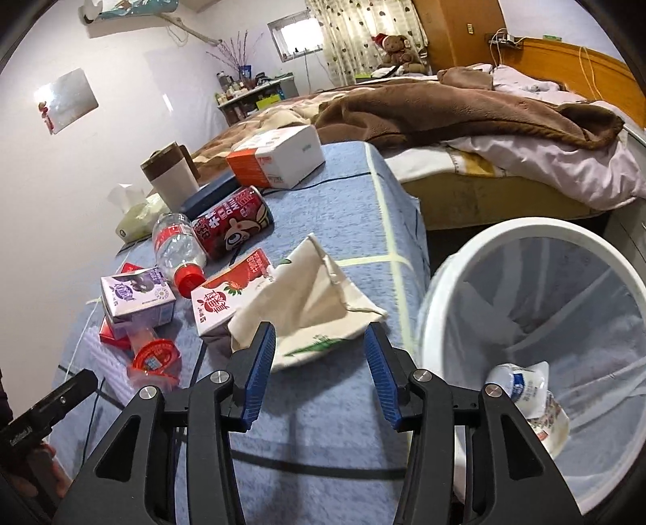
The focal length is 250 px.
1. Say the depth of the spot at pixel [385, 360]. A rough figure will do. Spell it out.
Nine centimetres.
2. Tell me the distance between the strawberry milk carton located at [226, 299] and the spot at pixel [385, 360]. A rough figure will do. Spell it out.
Twelve centimetres.
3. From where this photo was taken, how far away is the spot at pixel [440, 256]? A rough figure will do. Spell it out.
Fifty-eight centimetres.
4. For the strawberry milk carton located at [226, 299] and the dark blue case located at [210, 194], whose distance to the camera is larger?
The dark blue case.
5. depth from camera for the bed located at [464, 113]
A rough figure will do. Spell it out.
Forty-two centimetres.
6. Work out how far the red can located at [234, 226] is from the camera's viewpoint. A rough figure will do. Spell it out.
Twenty-five centimetres.
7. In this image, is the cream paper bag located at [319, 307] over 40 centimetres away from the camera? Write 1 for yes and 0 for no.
0
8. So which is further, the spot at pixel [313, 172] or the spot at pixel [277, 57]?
The spot at pixel [277, 57].
